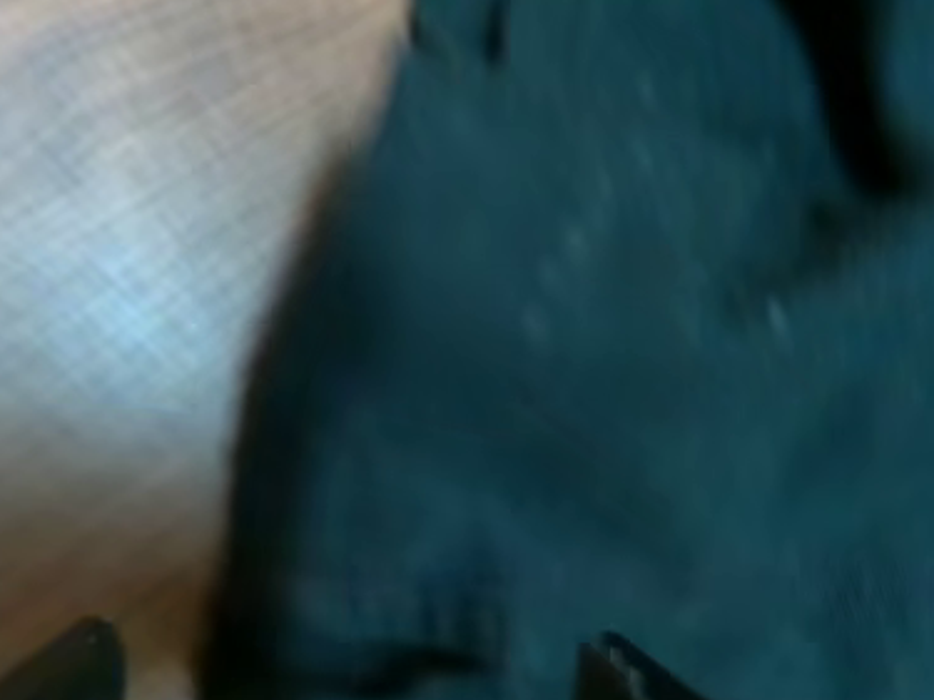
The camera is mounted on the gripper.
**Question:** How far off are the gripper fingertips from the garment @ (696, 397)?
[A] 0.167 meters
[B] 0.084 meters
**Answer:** [B] 0.084 meters

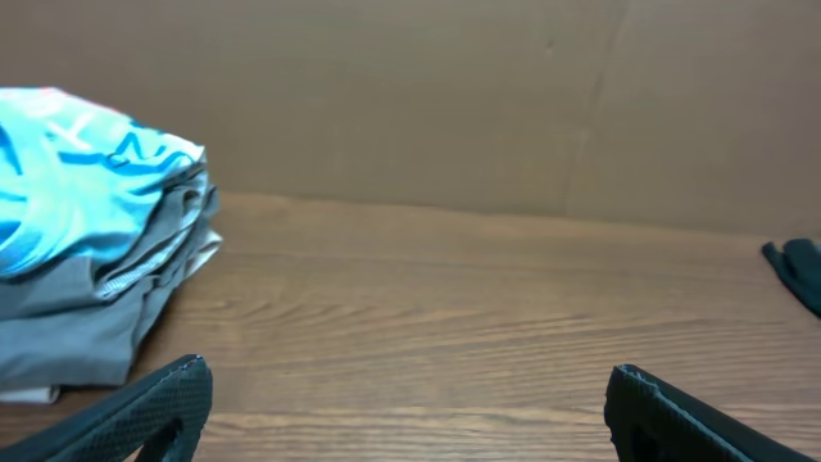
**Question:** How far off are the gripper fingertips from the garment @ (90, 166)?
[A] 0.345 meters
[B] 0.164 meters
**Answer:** [A] 0.345 meters

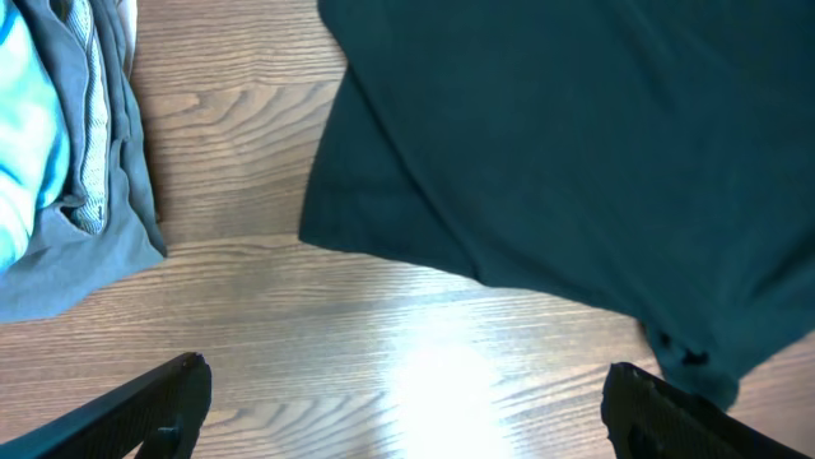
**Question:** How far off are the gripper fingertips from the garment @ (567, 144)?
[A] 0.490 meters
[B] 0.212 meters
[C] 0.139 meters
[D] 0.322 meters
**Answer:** [D] 0.322 meters

